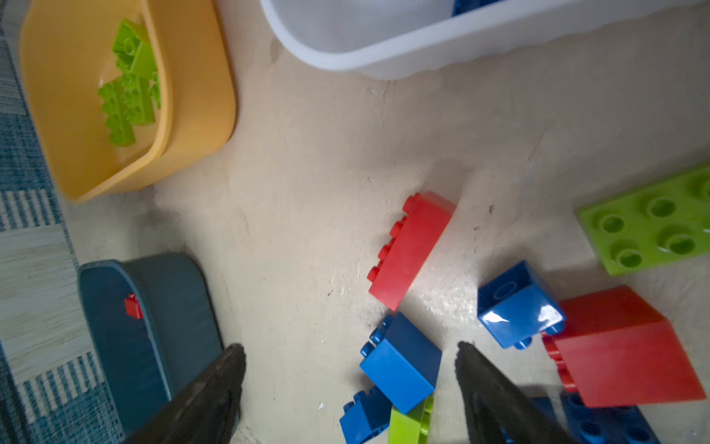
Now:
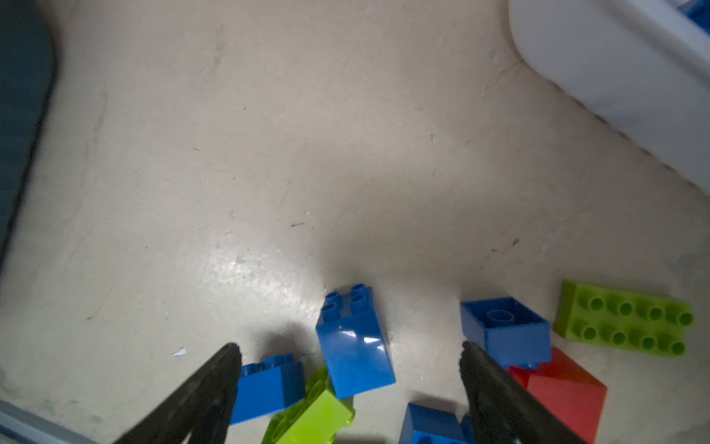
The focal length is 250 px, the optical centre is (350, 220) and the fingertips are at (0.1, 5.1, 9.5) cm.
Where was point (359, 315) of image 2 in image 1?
[379, 346]
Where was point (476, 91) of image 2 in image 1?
[376, 124]
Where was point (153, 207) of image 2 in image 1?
[266, 322]
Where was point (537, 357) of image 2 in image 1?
[547, 321]
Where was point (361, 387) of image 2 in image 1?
[414, 400]
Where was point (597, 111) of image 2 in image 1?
[469, 59]
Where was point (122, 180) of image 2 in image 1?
[249, 315]
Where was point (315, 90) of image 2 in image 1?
[292, 204]
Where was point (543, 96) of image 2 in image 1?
[425, 82]
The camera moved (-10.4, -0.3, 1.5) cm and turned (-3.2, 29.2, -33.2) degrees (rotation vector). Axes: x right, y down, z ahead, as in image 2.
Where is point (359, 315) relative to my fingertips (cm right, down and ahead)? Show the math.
Same point in image 1: (379, 346)
Lens distortion: small
Corrected for the turn = (379, 346) rotated by (3.2, -29.2, 33.2) degrees = (171, 302)
Parallax in x = 171 - 359 = -188 px
Pixels from centre = 171 - 350 = -179 px
Depth = (focal length * move right - pixels from centre * move ahead) / parallax = (250 * (-10.4) - (-179) * 1.5) / (-188) = (-2600 - (-268.5)) / (-188) = -2331.5 / (-188) = 12.4 cm
Right of the camera ≈ 0.4 cm
Down from the camera ≈ 4.4 cm
Offset = (right, down, depth) - fingertips = (0.4, 4.4, 12.4) - (0.1, 5.1, 9.5) = (0.3, -0.7, 2.9) cm
Between the fingers? no
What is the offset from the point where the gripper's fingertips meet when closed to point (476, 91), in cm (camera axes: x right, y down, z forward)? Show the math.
Same point in image 1: (376, 124)
Lens distortion: small
Corrected for the turn = (376, 124) rotated by (3.2, -29.2, 33.2) degrees = (307, 100)
Parallax in x = 307 - 476 = -169 px
Pixels from centre = 307 - 350 = -43 px
Depth = (focal length * move right - pixels from centre * move ahead) / parallax = (250 * (-10.4) - (-43) * 1.5) / (-169) = (-2600 - (-64.5)) / (-169) = -2535.5 / (-169) = 15.0 cm
Right of the camera ≈ 7.6 cm
Down from the camera ≈ -7.2 cm
Offset = (right, down, depth) - fingertips = (7.6, -7.2, 15.0) - (0.1, 5.1, 9.5) = (7.5, -12.3, 5.5) cm
Between the fingers? no
